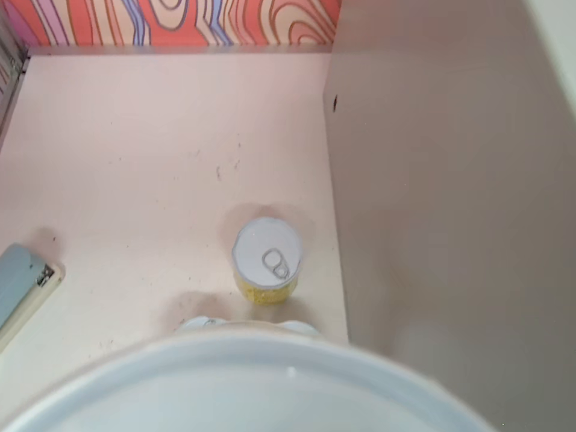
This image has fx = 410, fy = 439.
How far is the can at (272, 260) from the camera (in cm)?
42.2
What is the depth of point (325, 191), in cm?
52.2
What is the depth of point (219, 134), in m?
0.567
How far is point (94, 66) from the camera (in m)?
0.631
